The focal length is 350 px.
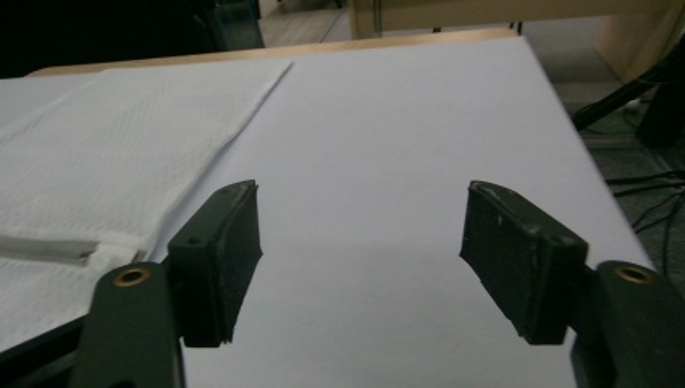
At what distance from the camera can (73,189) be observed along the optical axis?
292 mm

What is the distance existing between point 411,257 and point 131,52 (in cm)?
109.0

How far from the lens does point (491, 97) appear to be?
28.5cm

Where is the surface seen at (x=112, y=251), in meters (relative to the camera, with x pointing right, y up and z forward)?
(-0.148, -0.037, 0.225)

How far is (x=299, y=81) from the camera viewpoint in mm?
383

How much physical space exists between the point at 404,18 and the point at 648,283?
1.498 m

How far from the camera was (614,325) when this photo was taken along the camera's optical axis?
0.176 ft

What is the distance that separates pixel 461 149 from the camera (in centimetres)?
24.1

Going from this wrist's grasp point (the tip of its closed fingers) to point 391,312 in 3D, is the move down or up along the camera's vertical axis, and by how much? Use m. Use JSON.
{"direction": "down", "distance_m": 0.047}

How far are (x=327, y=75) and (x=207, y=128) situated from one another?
5.46 inches

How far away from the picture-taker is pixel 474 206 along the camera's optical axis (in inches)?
3.68

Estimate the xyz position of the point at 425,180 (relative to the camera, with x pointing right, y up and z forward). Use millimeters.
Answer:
(53, 8, 223)

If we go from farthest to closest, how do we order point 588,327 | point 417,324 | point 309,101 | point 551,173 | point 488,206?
point 309,101, point 551,173, point 417,324, point 488,206, point 588,327

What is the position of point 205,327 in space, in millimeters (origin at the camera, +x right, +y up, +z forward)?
(-28, -27, 71)

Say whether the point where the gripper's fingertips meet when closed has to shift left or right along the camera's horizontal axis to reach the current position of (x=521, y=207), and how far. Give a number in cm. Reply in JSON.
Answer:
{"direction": "right", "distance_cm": 3.3}

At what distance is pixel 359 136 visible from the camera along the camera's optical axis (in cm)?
27.6

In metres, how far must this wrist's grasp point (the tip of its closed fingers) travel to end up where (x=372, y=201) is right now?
0.106

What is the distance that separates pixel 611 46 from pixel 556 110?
5.629ft

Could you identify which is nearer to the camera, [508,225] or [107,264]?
[508,225]

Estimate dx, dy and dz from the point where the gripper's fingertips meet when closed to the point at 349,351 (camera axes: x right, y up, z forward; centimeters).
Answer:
(-0.5, -6.1, 3.7)

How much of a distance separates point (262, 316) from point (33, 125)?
0.457 m

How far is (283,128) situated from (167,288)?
25.6 centimetres

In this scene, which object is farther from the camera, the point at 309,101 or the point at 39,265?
the point at 309,101

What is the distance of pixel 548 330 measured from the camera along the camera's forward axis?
0.073 metres

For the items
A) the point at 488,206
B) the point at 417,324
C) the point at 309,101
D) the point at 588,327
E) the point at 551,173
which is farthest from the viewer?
the point at 309,101

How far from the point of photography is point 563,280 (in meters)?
0.069

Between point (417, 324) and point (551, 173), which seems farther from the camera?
point (551, 173)
